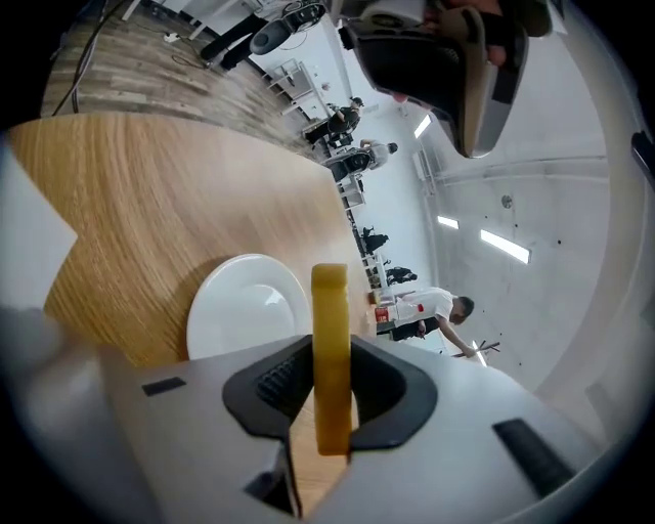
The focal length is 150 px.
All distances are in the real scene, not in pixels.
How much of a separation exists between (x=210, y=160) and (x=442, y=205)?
6.448 m

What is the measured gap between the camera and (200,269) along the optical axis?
0.110 metres

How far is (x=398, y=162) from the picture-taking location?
4.802 metres

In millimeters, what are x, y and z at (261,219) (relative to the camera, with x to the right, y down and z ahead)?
(-94, -56, 198)

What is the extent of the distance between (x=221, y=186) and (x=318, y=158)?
14.721 ft

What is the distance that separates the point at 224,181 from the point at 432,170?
240.96 inches

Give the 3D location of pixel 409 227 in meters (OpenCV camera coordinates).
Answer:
(3.129, -1.295, 5.648)

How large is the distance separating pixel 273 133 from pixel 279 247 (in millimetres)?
2489

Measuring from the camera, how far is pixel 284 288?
0.201 metres

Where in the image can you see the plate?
(247, 306)

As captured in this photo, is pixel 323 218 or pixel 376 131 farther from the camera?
pixel 376 131

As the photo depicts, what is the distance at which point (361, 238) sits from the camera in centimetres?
618.5

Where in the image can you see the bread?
(330, 308)

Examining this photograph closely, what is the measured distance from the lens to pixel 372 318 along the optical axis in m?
0.624

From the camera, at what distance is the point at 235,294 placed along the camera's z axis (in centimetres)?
13.8

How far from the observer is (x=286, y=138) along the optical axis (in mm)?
2130

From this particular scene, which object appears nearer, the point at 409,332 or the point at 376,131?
the point at 409,332

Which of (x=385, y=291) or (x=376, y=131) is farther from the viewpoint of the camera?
(x=376, y=131)

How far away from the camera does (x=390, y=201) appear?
5.414m
